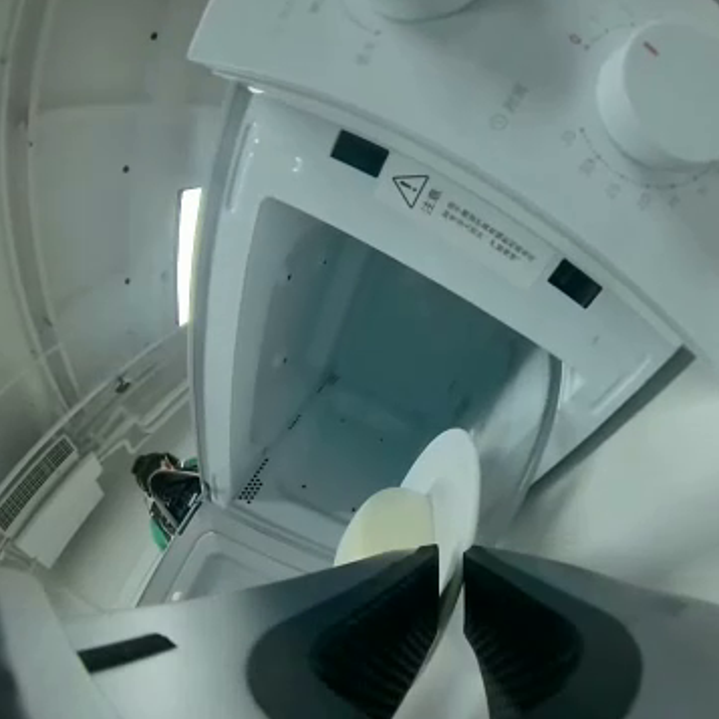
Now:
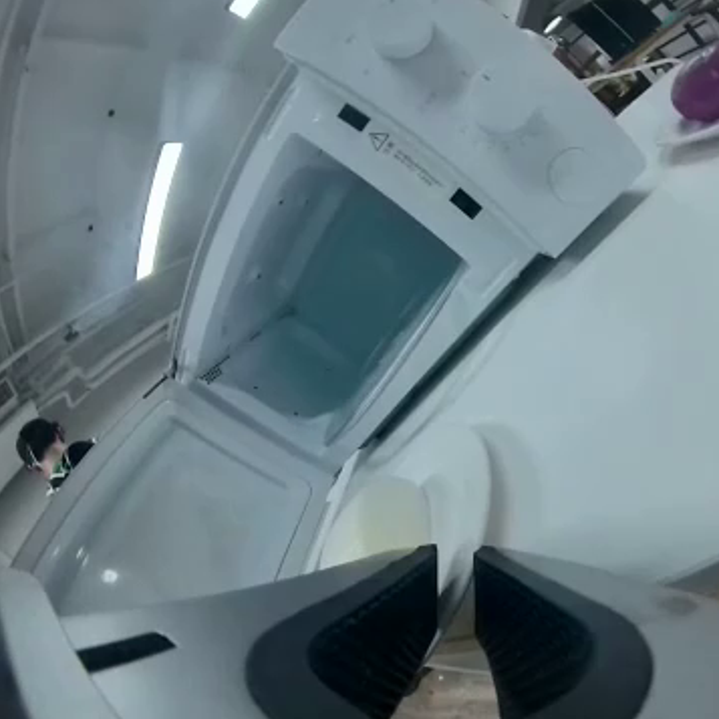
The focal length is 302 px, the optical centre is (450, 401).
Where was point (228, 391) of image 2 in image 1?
[274, 509]
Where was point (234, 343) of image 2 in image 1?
[270, 442]
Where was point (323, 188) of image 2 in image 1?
[340, 245]
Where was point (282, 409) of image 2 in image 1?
[338, 509]
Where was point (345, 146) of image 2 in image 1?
[354, 205]
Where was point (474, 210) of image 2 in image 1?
[589, 293]
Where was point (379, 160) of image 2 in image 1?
[418, 222]
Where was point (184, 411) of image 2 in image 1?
[228, 545]
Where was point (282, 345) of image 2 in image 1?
[328, 424]
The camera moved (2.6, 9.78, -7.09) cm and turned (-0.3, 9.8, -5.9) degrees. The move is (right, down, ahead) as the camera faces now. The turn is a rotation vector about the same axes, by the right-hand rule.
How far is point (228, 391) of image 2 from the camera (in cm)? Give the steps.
In image 1: (274, 509)
Lens distortion: too large to triangulate
Depth by eye ≈ 31.1 cm
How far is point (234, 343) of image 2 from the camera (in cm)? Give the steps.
In image 1: (270, 442)
Lens distortion: too large to triangulate
Depth by eye ≈ 34.7 cm
